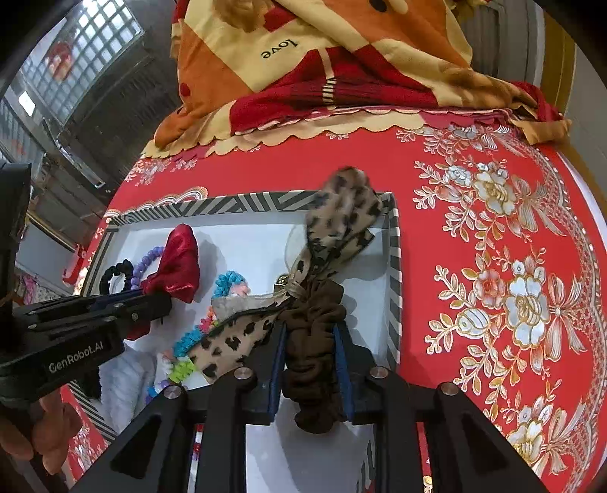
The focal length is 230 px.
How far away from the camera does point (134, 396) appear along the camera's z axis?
127 mm

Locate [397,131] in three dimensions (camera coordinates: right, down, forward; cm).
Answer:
(10.0, -15.1, 20.9)

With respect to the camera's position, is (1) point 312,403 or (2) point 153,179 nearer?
(1) point 312,403

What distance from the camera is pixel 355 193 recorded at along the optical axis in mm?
106

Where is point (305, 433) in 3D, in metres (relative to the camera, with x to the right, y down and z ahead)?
(0.000, 0.099, 0.115)

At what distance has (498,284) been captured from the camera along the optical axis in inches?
4.85

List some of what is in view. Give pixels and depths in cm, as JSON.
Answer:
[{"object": "brown scrunchie", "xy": [315, 341], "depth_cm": 11.3}, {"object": "red flower cloth", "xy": [493, 265], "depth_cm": 13.0}]

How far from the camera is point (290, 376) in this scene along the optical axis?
0.11 metres

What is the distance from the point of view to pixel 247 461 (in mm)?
113

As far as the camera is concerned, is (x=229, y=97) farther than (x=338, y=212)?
Yes

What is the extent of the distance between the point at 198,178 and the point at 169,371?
0.741ft

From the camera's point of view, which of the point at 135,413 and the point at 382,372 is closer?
the point at 382,372

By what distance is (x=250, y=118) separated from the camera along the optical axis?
0.26m

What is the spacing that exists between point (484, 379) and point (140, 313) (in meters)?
0.22

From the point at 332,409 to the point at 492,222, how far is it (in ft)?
0.59

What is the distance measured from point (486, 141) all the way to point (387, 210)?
194 mm

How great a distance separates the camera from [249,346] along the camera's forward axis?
0.401 feet

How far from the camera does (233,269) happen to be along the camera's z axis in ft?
0.58
